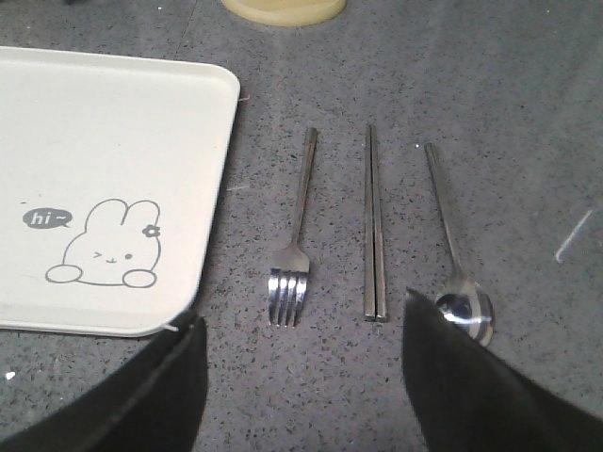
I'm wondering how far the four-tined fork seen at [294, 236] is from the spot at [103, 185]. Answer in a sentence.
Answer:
The spot at [103, 185] and the four-tined fork seen at [294, 236] are 145 mm apart.
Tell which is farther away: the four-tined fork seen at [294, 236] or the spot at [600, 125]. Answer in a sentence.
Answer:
Out of the four-tined fork seen at [294, 236] and the spot at [600, 125], the one further from the camera is the spot at [600, 125].
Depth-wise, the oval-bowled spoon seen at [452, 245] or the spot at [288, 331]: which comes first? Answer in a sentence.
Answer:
Of the oval-bowled spoon seen at [452, 245] and the spot at [288, 331], the lower depth value goes to the spot at [288, 331].
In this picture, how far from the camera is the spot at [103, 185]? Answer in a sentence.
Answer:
Seen from the camera, the spot at [103, 185] lies at a depth of 340 mm.
